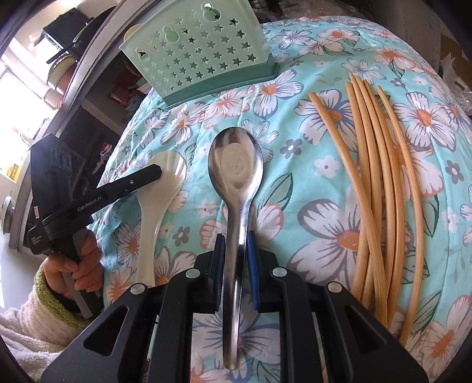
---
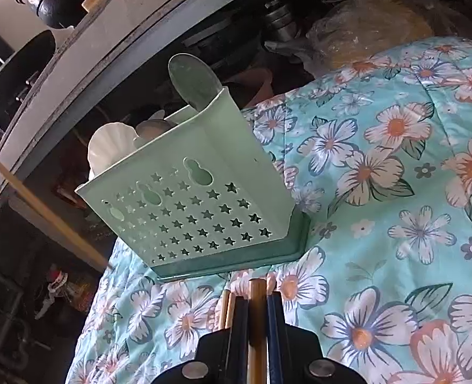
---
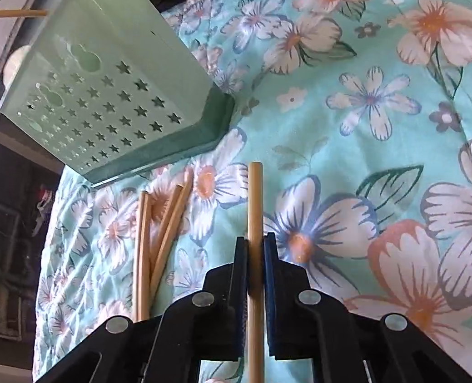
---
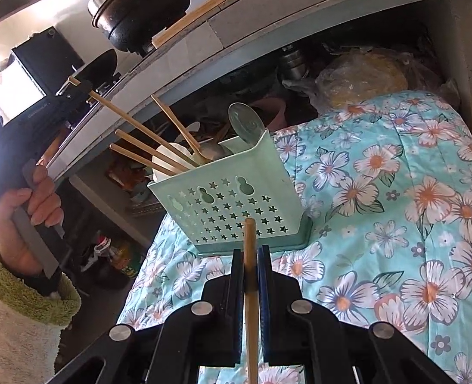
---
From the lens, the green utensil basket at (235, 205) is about 0.319 metres away.
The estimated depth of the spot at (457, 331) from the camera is 0.137 metres.
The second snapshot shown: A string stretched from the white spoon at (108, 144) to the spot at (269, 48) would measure 0.425 metres.
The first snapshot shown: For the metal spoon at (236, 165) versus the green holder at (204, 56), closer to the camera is the metal spoon.
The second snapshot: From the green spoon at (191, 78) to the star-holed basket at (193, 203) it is 0.102 metres.
